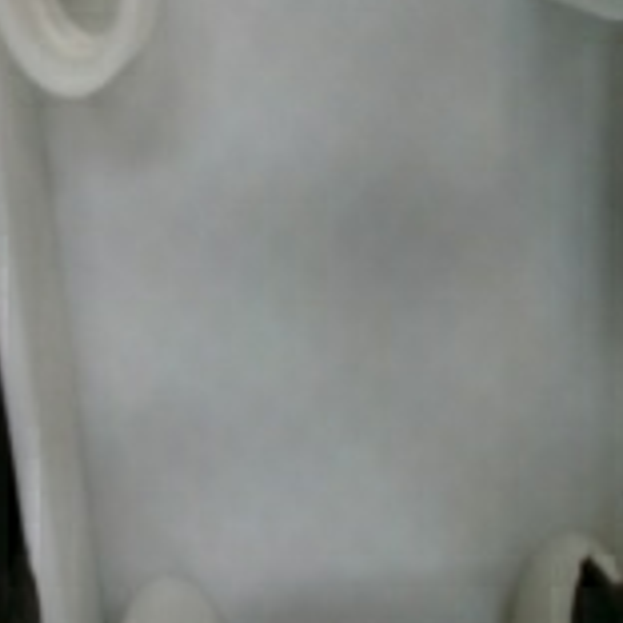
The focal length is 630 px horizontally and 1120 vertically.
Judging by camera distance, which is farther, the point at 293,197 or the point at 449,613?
the point at 449,613

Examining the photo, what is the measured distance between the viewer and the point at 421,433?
0.173m

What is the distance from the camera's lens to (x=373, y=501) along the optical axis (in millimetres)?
176

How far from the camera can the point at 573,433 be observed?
0.174m

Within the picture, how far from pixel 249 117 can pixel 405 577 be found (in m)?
0.084

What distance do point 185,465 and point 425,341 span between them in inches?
2.65

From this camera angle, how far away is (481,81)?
0.157 meters

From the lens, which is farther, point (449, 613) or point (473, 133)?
point (449, 613)

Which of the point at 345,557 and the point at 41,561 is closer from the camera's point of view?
the point at 41,561

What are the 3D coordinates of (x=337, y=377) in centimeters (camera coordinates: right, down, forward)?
(0.7, 1.0, 16.9)

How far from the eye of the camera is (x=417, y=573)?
18.0cm

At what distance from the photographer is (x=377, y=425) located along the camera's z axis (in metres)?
0.172

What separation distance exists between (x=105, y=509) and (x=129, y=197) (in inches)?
1.99

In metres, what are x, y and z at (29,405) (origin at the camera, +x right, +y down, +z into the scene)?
(-0.065, 0.012, 0.143)

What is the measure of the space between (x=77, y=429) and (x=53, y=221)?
32mm

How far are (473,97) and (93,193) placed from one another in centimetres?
9.6

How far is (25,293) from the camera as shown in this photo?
5.61 inches

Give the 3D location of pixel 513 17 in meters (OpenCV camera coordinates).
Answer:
(0.048, -0.040, 0.155)

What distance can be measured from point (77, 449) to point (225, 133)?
63mm

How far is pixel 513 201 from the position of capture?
0.163 metres

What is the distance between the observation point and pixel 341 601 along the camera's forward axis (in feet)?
0.593
